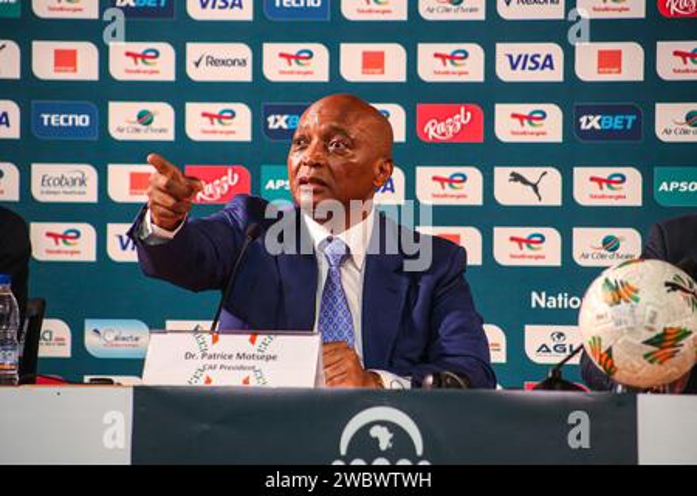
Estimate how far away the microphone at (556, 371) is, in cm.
710.2
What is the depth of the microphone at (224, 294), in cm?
748.5
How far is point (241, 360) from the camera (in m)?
7.16
